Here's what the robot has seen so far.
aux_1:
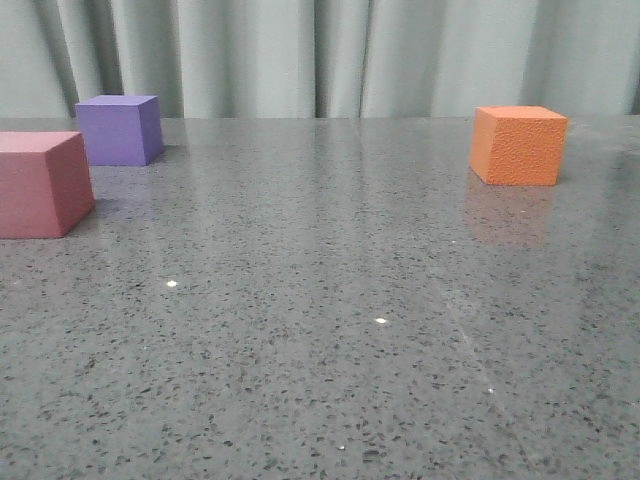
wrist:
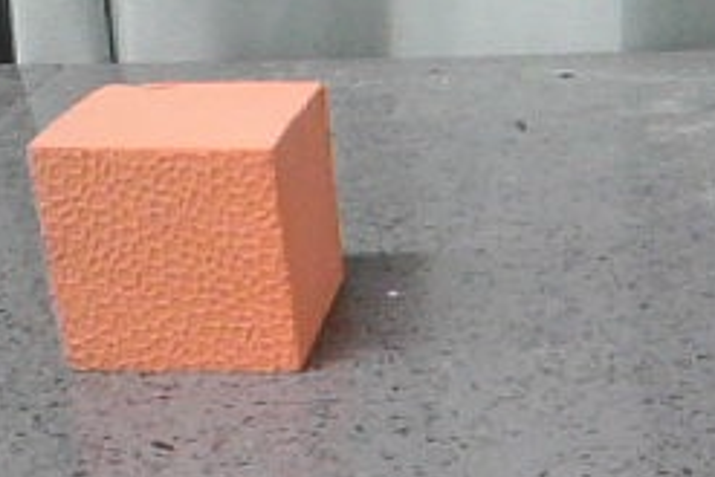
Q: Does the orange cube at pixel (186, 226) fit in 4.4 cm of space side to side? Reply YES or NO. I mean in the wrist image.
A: NO
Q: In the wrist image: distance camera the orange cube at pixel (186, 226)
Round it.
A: 34 cm
